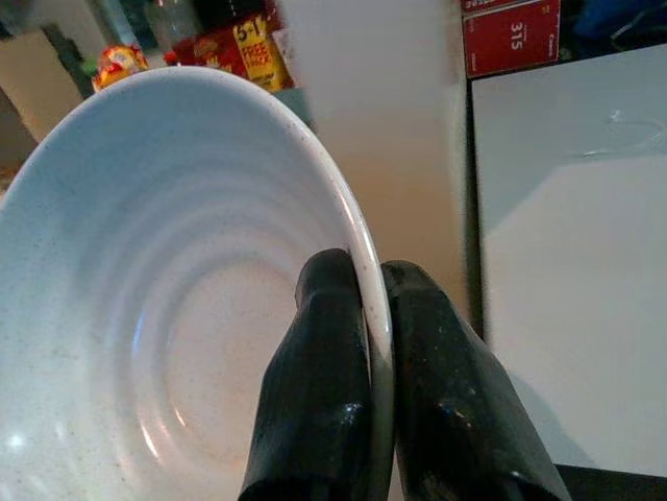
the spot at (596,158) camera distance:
402 mm
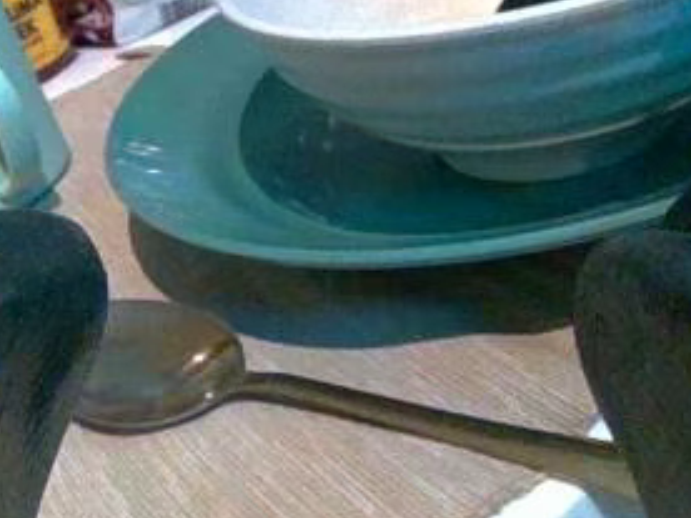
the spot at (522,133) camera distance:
225 mm
